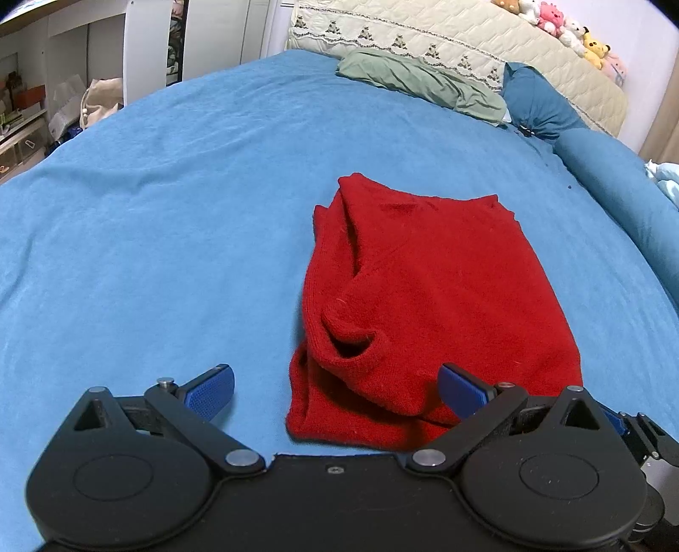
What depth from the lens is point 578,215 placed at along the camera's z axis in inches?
20.48

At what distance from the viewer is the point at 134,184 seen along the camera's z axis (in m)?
0.263

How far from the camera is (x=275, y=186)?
1.007 feet

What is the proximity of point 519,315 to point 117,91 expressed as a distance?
1.020 metres

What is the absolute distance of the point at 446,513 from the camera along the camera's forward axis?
4.6 cm

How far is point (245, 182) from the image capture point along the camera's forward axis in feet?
0.983

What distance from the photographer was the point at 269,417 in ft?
0.516

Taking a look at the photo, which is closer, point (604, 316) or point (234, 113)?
point (604, 316)

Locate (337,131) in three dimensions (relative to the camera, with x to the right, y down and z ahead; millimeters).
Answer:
(3, -267, 459)

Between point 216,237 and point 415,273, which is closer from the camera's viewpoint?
point 415,273

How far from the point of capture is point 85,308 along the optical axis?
16.5cm

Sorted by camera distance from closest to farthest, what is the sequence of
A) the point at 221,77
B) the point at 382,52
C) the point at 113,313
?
the point at 113,313, the point at 221,77, the point at 382,52

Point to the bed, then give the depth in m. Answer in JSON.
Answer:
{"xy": [169, 221], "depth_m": 0.239}

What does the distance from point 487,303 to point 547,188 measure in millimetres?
592

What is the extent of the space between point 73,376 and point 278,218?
0.677 feet

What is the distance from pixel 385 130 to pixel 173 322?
1.683 feet

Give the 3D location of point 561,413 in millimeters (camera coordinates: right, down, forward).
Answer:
(67, 34, 72)

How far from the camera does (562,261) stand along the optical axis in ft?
1.198

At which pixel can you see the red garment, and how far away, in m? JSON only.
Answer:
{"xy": [424, 297], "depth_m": 0.187}
